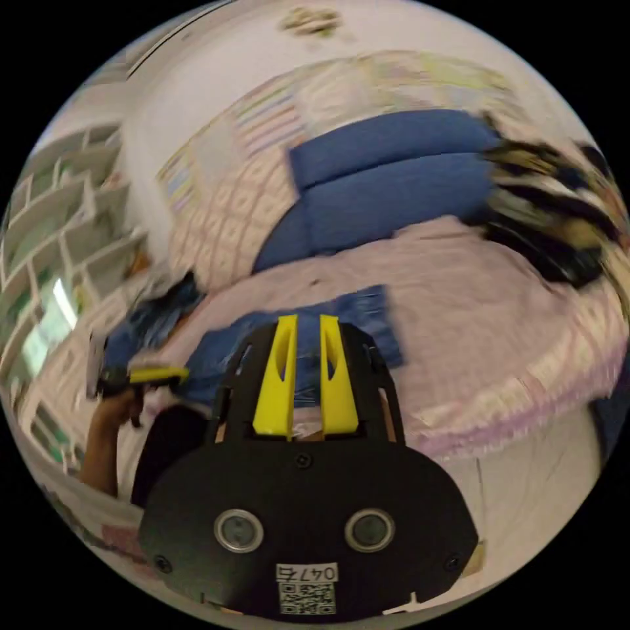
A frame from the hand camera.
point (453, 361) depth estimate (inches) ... 13
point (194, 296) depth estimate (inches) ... 55
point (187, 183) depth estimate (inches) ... 63
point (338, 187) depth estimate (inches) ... 38
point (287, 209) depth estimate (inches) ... 43
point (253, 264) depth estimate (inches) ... 51
